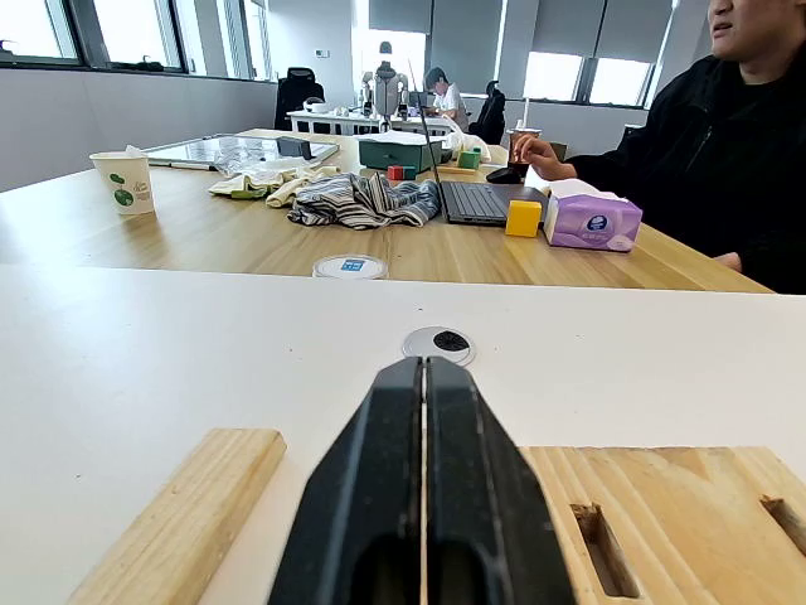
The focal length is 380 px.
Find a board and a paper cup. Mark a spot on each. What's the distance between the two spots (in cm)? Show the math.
Board: pixel (166, 557), depth ~ 14.2 cm
Paper cup: pixel (124, 170), depth ~ 54.8 cm
Gap across the image ~ 45.3 cm
Depth gap = 54.8 - 14.2 = 40.6 cm
Distance = sqrt(gap across the image**2 + depth gap**2) = sqrt(45.3**2 + 40.6**2) = 60.8 cm
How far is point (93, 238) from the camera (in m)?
0.465
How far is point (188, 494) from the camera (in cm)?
16.5
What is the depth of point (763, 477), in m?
0.181
